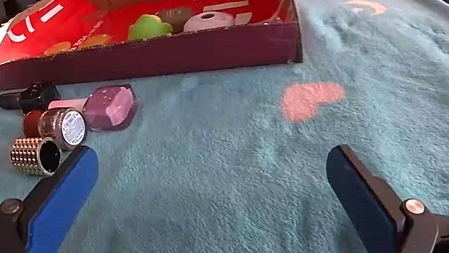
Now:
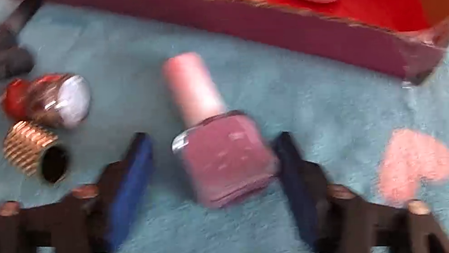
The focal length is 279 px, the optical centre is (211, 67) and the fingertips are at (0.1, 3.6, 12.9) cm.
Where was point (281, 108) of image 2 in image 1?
[200, 97]
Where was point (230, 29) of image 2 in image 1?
[160, 69]
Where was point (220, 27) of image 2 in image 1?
[153, 69]
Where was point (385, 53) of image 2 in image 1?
[260, 44]
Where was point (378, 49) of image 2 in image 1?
[254, 43]
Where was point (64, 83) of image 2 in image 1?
[65, 112]
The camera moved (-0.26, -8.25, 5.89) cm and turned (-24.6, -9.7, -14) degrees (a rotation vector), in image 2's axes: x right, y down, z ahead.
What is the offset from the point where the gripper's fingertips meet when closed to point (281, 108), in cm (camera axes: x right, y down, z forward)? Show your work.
Same point in image 1: (200, 97)
Lens distortion: small
With the camera's turn undone = (200, 97) rotated by (24.6, 9.7, 14) degrees = (256, -23)
Disparity in y = -23 - 108 = -131 px
Pixels from centre = -23 - 67 = -90 px
Depth = (focal length × move down - pixels from centre × move ahead) / disparity = (279 × (-8.25) - (-90) × 5.89) / (-131) = (-2301.75 - (-530.1)) / (-131) = -1771.65 / (-131) = 13.5 cm
Right of the camera = (x - centre x) × depth / focal length = (281 - 211) × 13.5 / 279 = 3.4 cm
Down from the camera = (y - centre y) × depth / focal length = (108 - 67) × 13.5 / 279 = 2.0 cm
From the fingertips = (right, down, depth) - fingertips = (3.4, 2.0, 13.5) - (0.1, 3.6, 12.9) = (3.3, -1.6, 0.6) cm
If I closed now, would that point be between the fingertips? maybe
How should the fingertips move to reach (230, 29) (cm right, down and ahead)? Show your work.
Same point in image 1: (160, 69)
Lens distortion: small
With the camera's turn undone = (160, 69) rotated by (24.6, 9.7, 14) degrees = (222, -64)
Disparity in y = -64 - 29 = -93 px
Pixels from centre = -64 - 67 = -131 px
Depth = (focal length × move down - pixels from centre × move ahead) / disparity = (279 × (-8.25) - (-131) × 5.89) / (-93) = (-2301.75 - (-771.59)) / (-93) = -1530.16 / (-93) = 16.5 cm
Right of the camera = (x - centre x) × depth / focal length = (230 - 211) × 16.5 / 279 = 1.1 cm
Down from the camera = (y - centre y) × depth / focal length = (29 - 67) × 16.5 / 279 = -2.2 cm
From the fingertips = (right, down, depth) - fingertips = (1.1, -2.2, 16.5) - (0.1, 3.6, 12.9) = (1.0, -5.8, 3.6) cm
If I closed now, would that point be between the fingertips? no
